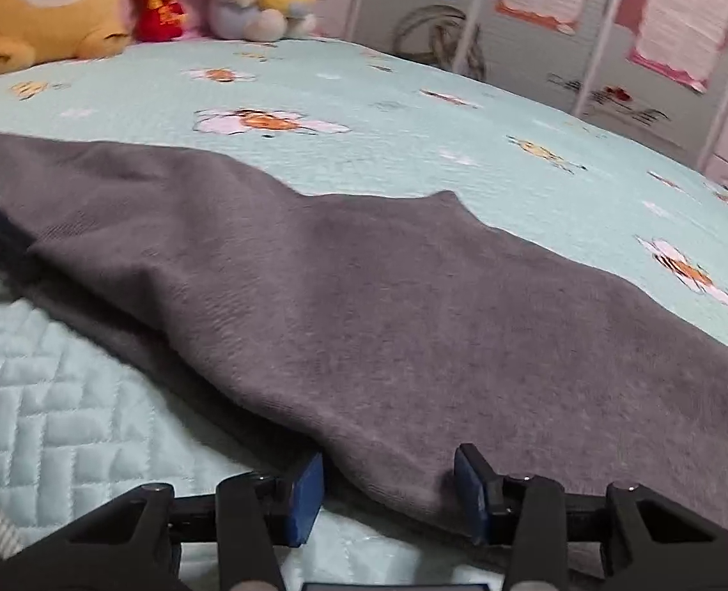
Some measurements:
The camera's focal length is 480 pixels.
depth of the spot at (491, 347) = 8.3 inches
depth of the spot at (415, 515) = 5.7 inches
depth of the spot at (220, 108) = 22.8 inches
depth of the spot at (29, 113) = 19.4 inches
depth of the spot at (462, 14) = 84.8 inches
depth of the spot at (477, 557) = 5.5 inches
